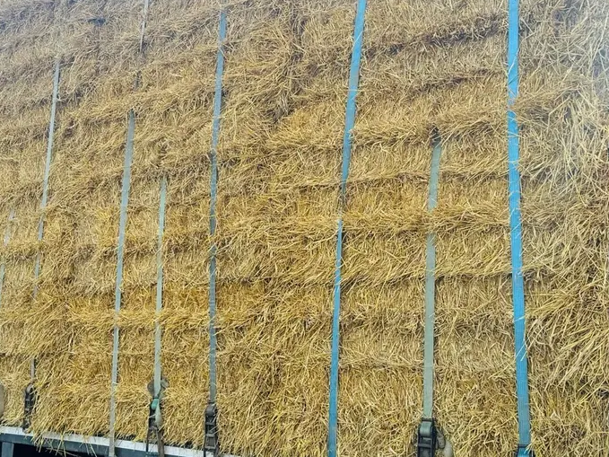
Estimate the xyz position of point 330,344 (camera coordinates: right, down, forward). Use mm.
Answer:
(153, 695, 5469)

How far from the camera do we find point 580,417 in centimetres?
453

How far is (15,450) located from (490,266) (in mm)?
4713

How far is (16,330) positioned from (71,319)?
29.9 inches

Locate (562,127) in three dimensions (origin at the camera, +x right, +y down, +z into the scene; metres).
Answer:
(1.33, -0.52, 4.82)

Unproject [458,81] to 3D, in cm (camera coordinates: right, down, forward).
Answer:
(88, -85, 528)

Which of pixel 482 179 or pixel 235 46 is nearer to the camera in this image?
pixel 482 179

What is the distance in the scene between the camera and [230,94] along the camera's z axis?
635 centimetres

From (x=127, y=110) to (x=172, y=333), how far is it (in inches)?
74.5

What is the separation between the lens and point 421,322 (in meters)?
5.14

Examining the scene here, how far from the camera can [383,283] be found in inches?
209

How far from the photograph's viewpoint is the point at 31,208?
7.70 m

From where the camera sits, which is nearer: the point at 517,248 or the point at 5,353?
the point at 517,248

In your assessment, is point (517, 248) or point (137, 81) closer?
point (517, 248)

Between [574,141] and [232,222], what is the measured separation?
237cm

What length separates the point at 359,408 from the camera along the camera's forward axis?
17.3 feet

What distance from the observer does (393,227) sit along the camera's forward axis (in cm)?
528

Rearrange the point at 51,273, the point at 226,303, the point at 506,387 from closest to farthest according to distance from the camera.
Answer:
the point at 506,387 < the point at 226,303 < the point at 51,273

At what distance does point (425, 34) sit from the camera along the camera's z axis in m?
5.45

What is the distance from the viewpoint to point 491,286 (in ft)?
16.1

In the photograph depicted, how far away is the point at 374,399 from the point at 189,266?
5.99ft

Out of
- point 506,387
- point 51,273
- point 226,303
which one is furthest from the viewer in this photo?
point 51,273

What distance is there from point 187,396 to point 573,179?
2.98 metres
